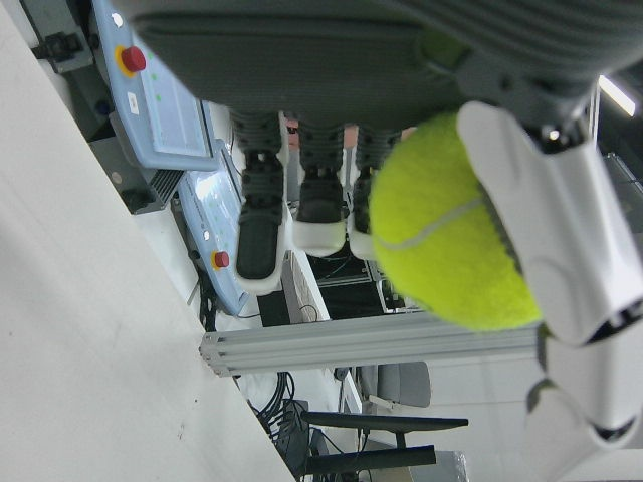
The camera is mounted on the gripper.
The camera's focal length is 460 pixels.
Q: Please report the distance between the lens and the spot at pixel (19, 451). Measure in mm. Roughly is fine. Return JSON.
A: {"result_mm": 370}
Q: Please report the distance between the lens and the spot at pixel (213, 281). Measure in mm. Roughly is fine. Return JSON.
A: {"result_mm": 785}
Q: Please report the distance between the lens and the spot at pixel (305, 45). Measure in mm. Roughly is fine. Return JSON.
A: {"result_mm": 83}
